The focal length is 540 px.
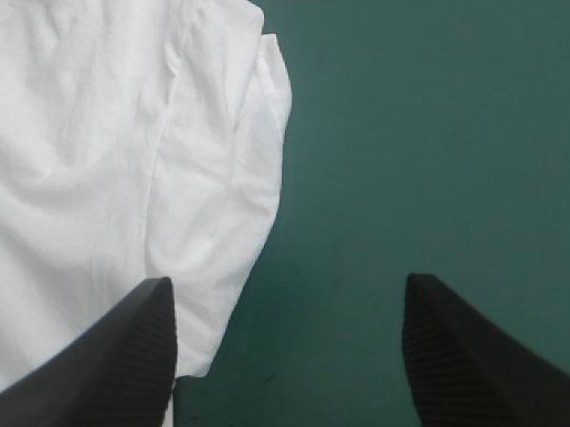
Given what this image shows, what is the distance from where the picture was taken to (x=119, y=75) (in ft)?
0.98

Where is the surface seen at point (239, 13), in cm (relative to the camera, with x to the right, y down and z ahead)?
(-2.6, -11.3, 30.1)

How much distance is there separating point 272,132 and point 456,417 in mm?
227

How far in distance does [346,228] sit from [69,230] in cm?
15.2

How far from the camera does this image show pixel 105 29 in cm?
30.3

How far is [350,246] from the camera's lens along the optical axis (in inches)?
12.23

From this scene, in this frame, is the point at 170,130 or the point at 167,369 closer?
the point at 167,369

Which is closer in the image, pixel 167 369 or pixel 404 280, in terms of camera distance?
pixel 167 369

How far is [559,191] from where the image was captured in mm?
323

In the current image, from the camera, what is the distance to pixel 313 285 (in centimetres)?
30.8

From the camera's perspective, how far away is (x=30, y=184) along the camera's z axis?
0.29 metres

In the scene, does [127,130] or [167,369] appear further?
[127,130]

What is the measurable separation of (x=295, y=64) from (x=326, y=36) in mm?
25

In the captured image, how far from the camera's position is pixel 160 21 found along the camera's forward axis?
1.005ft

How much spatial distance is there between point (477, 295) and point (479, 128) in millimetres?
96

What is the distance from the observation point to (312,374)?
0.999 feet

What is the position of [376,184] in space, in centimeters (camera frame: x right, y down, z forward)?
(5.2, -1.7, 31.4)

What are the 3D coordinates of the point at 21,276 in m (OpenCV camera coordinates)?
(-0.138, 0.033, 0.290)

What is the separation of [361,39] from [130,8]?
0.444ft

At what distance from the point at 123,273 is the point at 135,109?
8.9 centimetres

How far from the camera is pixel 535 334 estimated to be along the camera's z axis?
0.32 metres
